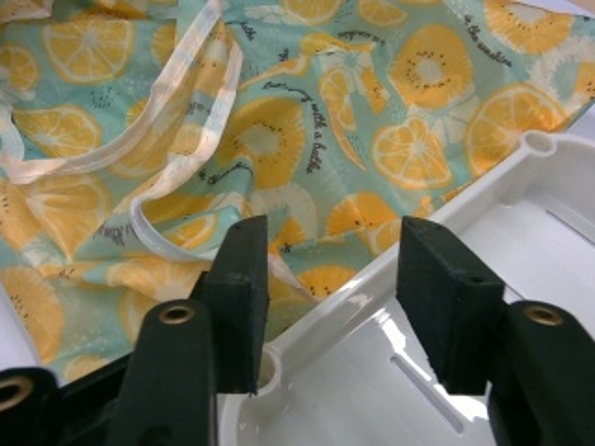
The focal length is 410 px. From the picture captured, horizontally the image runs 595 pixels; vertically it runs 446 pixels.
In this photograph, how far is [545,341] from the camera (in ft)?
0.20

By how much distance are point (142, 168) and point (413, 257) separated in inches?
4.29

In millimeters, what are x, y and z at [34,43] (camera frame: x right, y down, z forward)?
(-147, -100, 224)

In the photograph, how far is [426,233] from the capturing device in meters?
0.09

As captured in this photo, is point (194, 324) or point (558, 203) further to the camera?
point (558, 203)

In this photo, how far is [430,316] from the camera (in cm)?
8.3

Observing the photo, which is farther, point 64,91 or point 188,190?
point 64,91

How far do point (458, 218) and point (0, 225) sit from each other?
180 millimetres

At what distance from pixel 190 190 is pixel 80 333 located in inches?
2.67

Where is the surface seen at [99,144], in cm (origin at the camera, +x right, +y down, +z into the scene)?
(-9.9, -4.0, 20.2)

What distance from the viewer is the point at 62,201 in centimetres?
14.7

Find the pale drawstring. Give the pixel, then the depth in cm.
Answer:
[101, 158], 14.7 cm

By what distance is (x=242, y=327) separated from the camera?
7.3 centimetres

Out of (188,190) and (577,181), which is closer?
(188,190)

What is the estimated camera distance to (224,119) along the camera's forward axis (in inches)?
6.19

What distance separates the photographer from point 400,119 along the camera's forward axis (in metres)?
0.22

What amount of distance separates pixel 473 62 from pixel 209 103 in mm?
142

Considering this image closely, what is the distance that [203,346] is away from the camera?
6.1 centimetres
